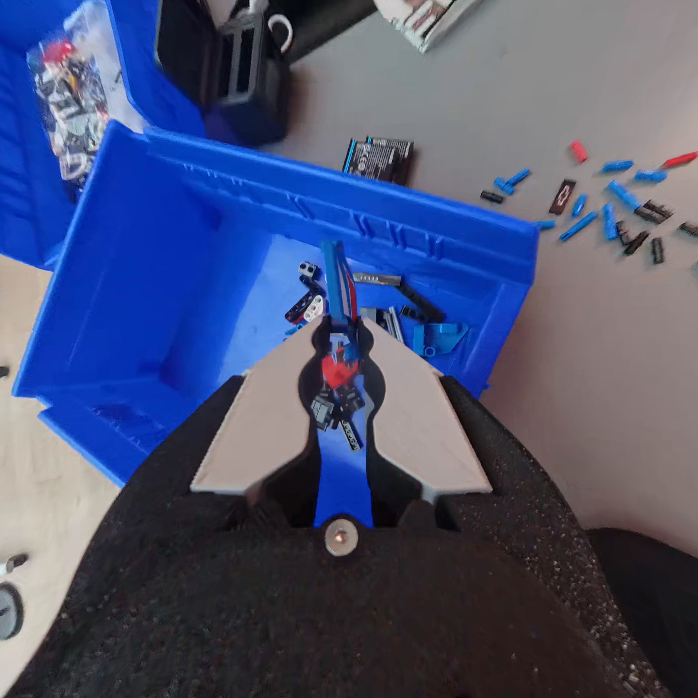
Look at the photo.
the open blue bin at <124, 287> depth estimate: 9.7 inches
the grey bench at <529, 94> depth (from camera): 8.6 inches
Euclidean the grey bench at <529, 94>–the dark flat packet at <377, 160>: 4.7 inches
the dark flat packet at <377, 160> distance from viewpoint: 9.0 inches
the open blue bin at <124, 287> ↔ the spot at pixel <546, 139> distance: 13.8 inches
